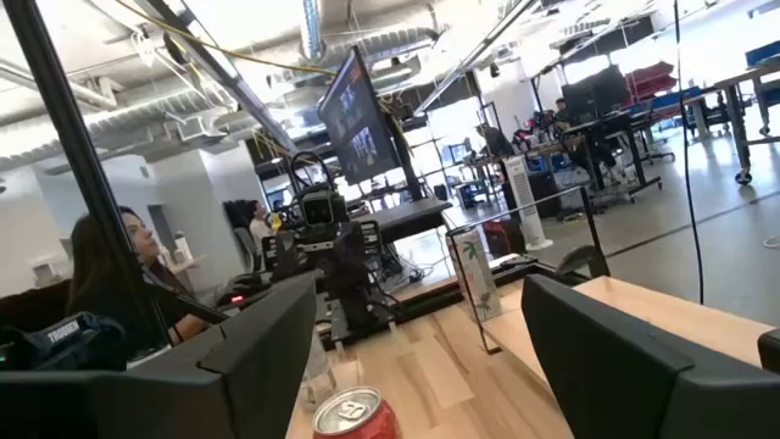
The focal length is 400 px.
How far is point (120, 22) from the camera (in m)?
3.00
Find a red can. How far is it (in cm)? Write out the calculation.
Pixel: (356, 415)
Opposite edges: (316, 412), (394, 412)
Size in the image = 394 − 316 = 78 px
True size ≈ 6.0 cm
Depth = focal length × true size / size in the image = 400 × 6.0 / 78 = 30.8 cm
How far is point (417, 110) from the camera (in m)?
5.15
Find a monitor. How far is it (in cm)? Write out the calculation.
Pixel: (350, 115)
Opposite edges: (337, 76), (373, 176)
Size in the image = √((373 − 337)² + (176 − 76)²) = 106 px
True size ≈ 34.4 cm
Depth = focal length × true size / size in the image = 400 × 34.4 / 106 = 129.8 cm
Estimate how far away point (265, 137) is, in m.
5.05
